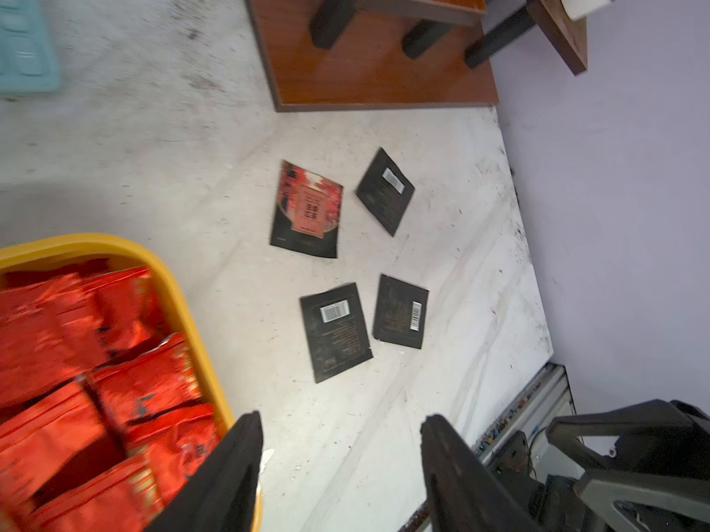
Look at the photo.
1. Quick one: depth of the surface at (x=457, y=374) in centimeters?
46.5cm, roughly.
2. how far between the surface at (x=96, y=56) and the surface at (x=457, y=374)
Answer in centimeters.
Estimated: 53.9cm.
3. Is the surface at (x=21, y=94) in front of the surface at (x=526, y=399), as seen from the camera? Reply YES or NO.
YES.
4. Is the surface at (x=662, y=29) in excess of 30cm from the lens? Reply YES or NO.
YES.
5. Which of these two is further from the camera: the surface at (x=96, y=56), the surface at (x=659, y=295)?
The surface at (x=659, y=295), it's more distant.
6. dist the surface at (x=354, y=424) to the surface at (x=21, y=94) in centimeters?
~40.7cm
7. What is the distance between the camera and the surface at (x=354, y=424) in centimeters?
Around 35.1cm.
